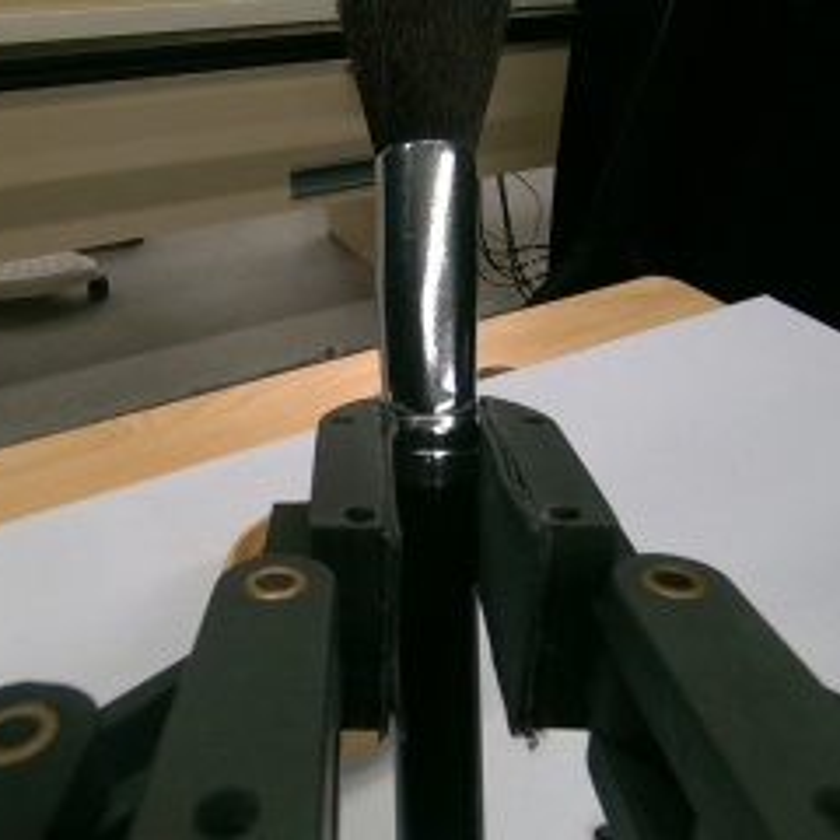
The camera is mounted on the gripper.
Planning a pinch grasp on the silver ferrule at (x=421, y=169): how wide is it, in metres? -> 0.011
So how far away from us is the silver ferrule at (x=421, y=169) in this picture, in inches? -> 3.5
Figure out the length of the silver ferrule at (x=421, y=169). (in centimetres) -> 3.9
